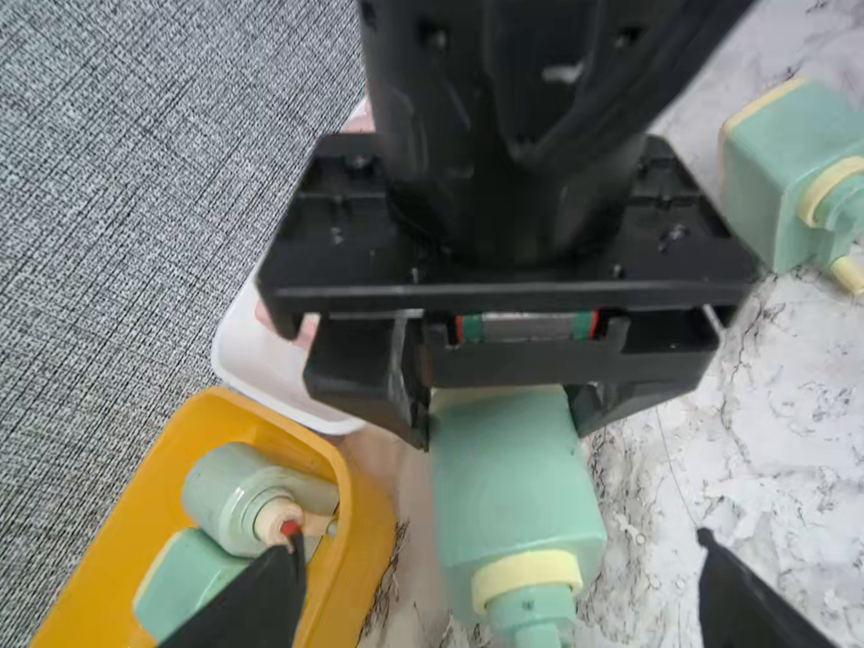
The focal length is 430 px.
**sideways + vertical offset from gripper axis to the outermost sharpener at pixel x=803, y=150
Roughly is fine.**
right 16 cm / up 6 cm

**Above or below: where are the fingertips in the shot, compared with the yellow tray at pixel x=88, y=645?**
above

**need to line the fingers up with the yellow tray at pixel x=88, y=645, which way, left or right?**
left

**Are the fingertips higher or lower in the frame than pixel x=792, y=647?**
higher

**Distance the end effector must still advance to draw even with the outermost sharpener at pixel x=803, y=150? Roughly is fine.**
roughly 16 cm

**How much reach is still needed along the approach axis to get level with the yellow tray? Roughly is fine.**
roughly 14 cm

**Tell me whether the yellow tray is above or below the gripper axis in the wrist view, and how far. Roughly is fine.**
down 28 cm

